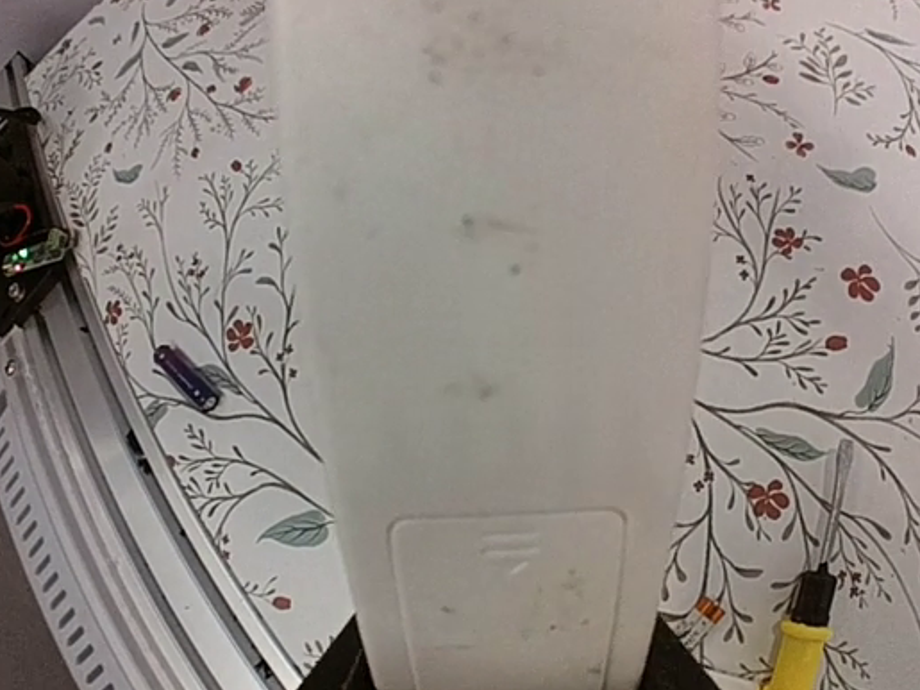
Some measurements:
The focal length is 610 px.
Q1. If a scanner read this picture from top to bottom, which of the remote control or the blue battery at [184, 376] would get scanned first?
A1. the remote control

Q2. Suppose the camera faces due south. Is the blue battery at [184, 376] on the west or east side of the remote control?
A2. east

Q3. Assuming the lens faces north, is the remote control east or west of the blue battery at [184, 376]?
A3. east

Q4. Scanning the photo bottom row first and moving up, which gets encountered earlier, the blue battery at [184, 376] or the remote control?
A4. the blue battery

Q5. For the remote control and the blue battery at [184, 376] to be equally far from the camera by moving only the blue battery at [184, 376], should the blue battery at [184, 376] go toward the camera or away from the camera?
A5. toward the camera

